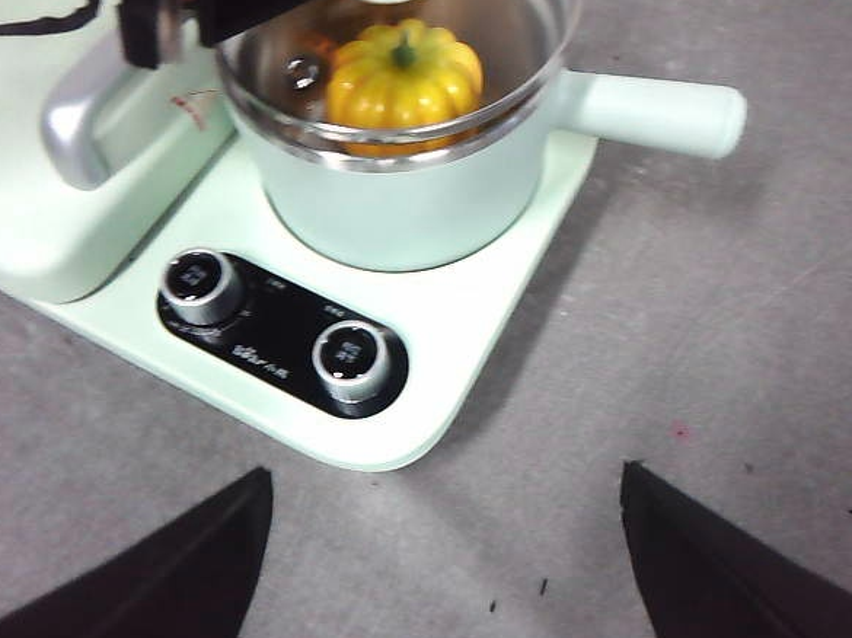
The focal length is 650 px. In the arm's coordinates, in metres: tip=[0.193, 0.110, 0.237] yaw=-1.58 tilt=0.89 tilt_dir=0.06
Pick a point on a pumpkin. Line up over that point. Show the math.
Pumpkin: at (405, 76)
Spot straight below the gripper: (481, 620)
Error right in the image ~ -0.028 m
Error up in the image ~ 0.230 m
Image right, in the arm's axes = (cos(yaw), sin(yaw)) = (cos(-1.58), sin(-1.58)) = (-0.009, -1.000)
Image up, in the arm's axes = (-sin(yaw), cos(yaw)) = (1.000, -0.009)
Move = error right * image right + error up * image up = -0.028 * (-0.009, -1.000) + 0.230 * (1.000, -0.009) = (0.230, 0.026) m
Target = tip + move = (0.193, 0.110) + (0.230, 0.026) = (0.423, 0.136) m
Length of the move = sqrt(0.230**2 + 0.026**2) = 0.231 m
Lined up already (within 0.02 m)? 0.231 >= 0.02, so no
